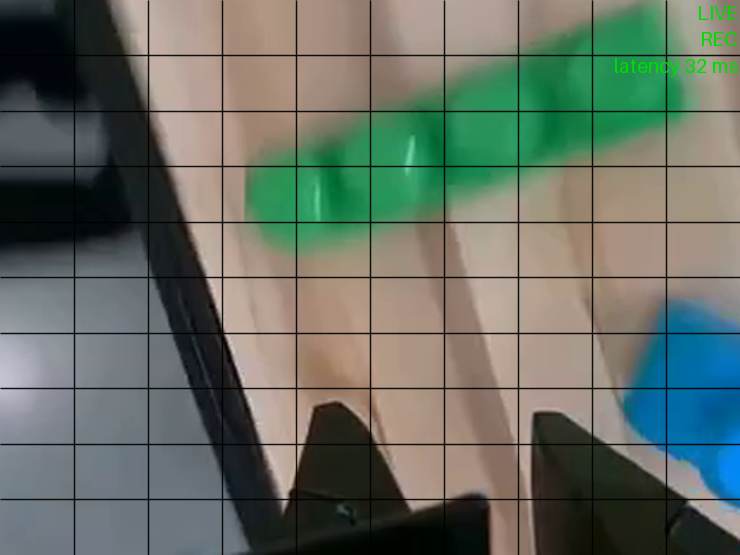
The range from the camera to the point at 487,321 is 243 mm.
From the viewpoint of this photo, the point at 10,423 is 1488 mm away.
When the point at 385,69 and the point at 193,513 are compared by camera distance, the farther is the point at 193,513.
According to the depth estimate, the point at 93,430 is 1410 mm from the camera.
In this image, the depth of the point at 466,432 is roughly 253 mm.
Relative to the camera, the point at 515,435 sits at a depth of 246 mm.
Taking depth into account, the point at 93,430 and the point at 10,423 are 189 mm apart.
